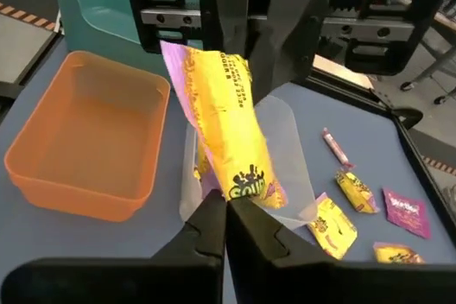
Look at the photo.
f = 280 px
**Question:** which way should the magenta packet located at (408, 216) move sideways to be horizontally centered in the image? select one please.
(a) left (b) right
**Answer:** (a) left

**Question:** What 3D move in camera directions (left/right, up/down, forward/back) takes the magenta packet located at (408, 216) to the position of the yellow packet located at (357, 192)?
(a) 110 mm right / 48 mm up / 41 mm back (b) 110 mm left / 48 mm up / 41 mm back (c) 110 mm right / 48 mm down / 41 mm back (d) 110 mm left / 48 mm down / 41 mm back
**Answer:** (b) 110 mm left / 48 mm up / 41 mm back

